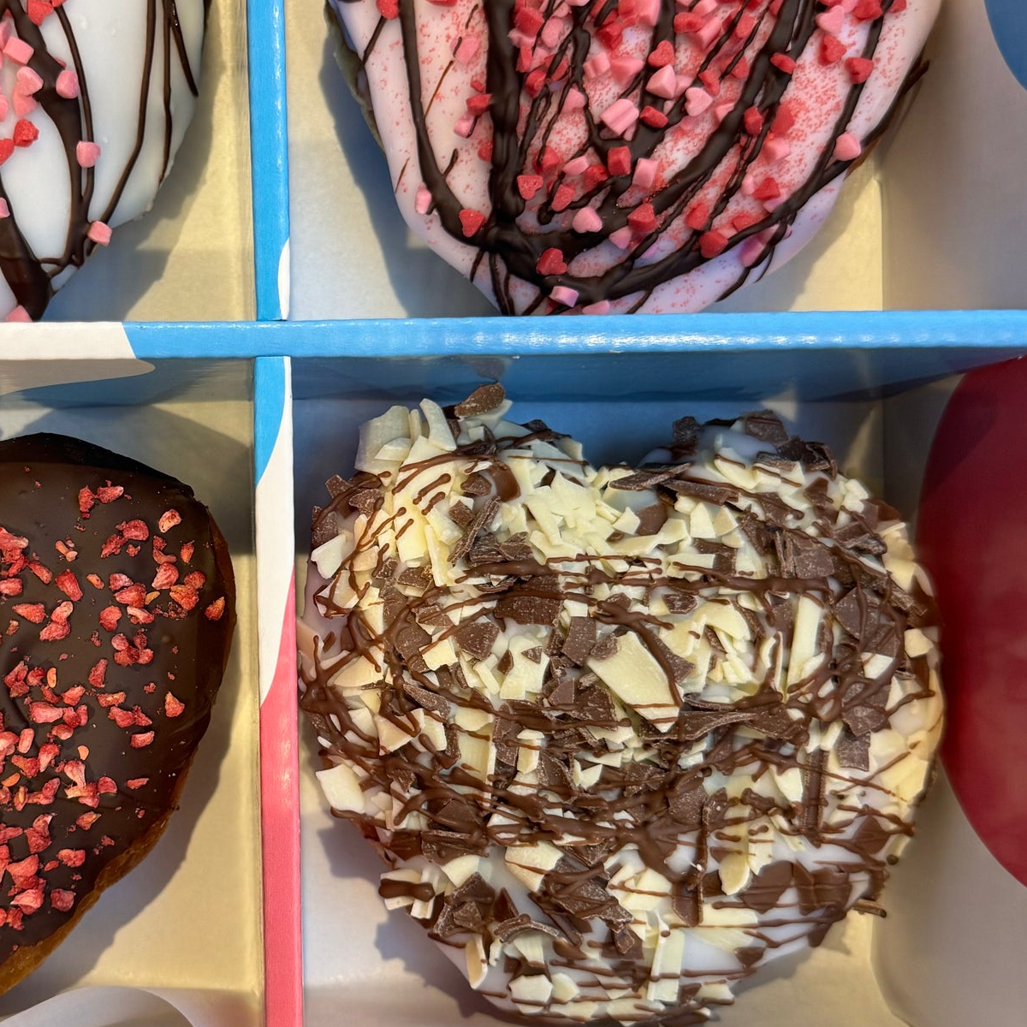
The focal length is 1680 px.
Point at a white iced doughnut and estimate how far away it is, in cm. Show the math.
Location: (617, 700)
Opposite edges: (312, 550), (902, 845)
Span in pixels = √((902 − 312)² + (845 − 550)²) = 660 px
Real span ≈ 9.6 cm
Distance from the camera = focal length × real span / span in pixels = 1680 × 9.6 / 660 = 24.4 cm
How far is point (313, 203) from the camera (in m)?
0.285
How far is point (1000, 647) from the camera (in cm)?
24.7
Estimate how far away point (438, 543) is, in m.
0.244
